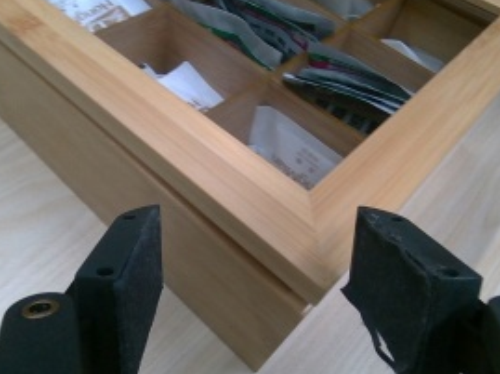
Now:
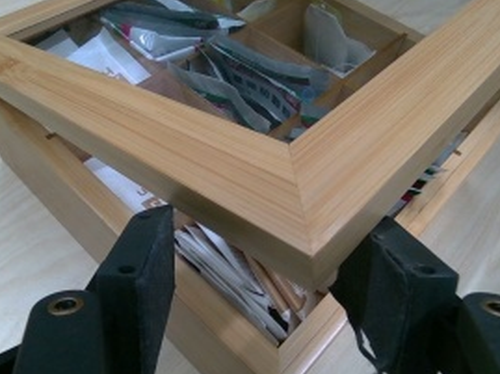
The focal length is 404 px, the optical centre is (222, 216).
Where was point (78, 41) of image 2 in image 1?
out of view
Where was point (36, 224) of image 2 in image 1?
[22, 167]
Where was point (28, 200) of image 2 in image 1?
[14, 143]
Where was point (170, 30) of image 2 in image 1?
out of view
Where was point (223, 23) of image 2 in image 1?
out of view
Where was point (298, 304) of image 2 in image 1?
hidden
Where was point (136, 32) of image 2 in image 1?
out of view
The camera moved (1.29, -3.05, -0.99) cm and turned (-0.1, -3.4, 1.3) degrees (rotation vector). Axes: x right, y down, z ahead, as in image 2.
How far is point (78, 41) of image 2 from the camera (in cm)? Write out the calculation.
Same point in image 1: out of view, so can't triangulate
Depth ≈ 23.3 cm
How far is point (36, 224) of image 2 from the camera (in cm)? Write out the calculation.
Same point in image 1: (22, 167)
Lens distortion: small
With the camera's turn undone = (22, 167) rotated by (0.1, 3.4, -1.3) degrees = (50, 172)
Parallax in y = 172 − 224 = -52 px
Pixels from centre = 172 − 216 = -44 px
Depth = (focal length × move down − pixels from centre × move ahead) ÷ parallax = (404 × (-3.05) − (-44) × (-0.99)) ÷ (-52) = (-1232.2 − 43.56) ÷ (-52) = -1275.76 ÷ (-52) = 24.5 cm
